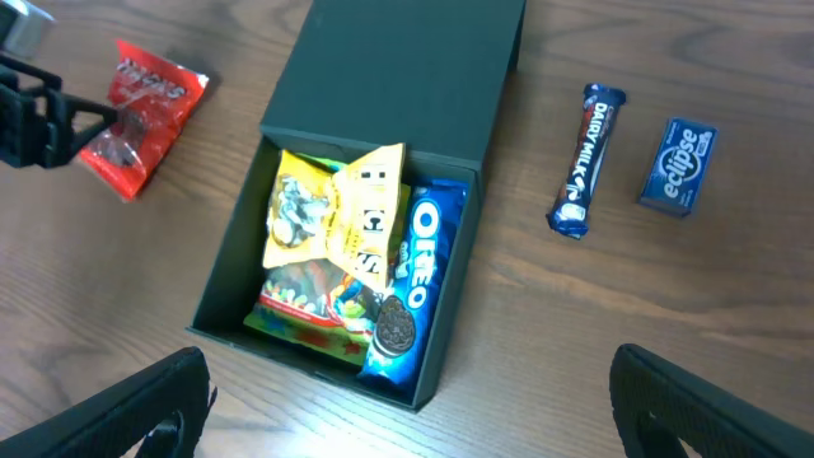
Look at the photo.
To centre the blue Eclipse box at pixel column 674, row 182, which direction would be counterproductive to pan, right or left?
Answer:
left
Suppose a robot must pull the blue Eclipse box at pixel column 674, row 182, not push it, so it ends up further off-centre in the image. Which side of the blue Eclipse box at pixel column 674, row 182 should the gripper hold, left or right?
Answer:
right
